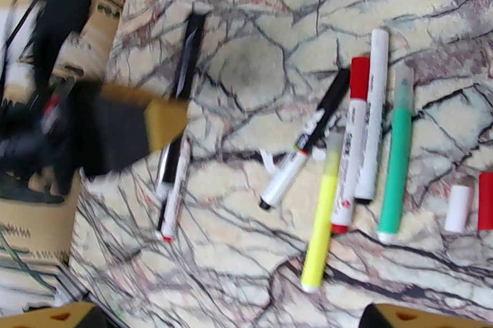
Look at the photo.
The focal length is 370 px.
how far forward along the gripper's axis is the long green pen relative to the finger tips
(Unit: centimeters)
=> ~14.6 centimeters
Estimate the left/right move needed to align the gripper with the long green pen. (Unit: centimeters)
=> 11.3 centimeters right
